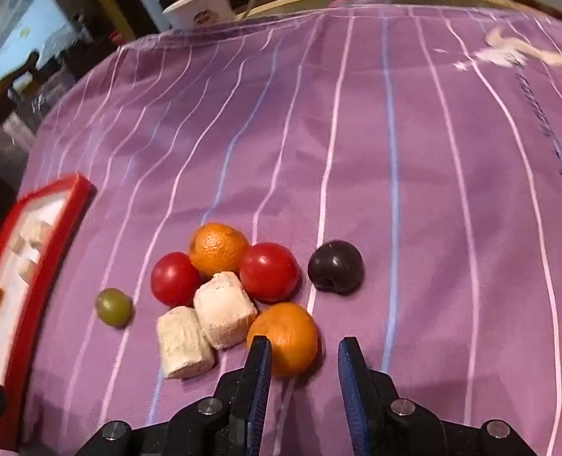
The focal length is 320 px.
Out of the spot at pixel (357, 7) and the spot at pixel (157, 251), closest to the camera is the spot at pixel (157, 251).
Looking through the camera, the spot at pixel (60, 89) is about 51 cm away.
Of the spot at pixel (541, 79) and the spot at pixel (164, 132), the camera is closer to the spot at pixel (541, 79).
The depth at the spot at pixel (80, 244) is 27 cm.
In camera coordinates, the spot at pixel (86, 221) has a depth of 29 cm.
The spot at pixel (86, 221) lies at a distance from the spot at pixel (80, 244) of about 3 cm.
The estimated distance from the spot at pixel (157, 251) to the spot at pixel (60, 89) is 57 cm.
